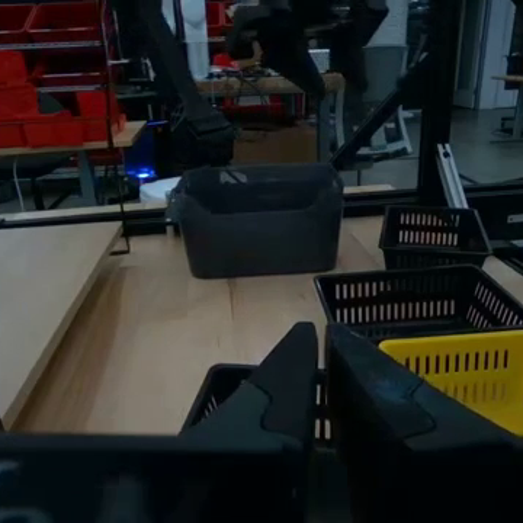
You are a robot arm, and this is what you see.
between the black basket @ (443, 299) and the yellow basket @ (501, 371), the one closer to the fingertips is the yellow basket.
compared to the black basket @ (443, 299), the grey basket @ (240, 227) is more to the left in this shot.
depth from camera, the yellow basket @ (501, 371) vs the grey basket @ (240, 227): closer
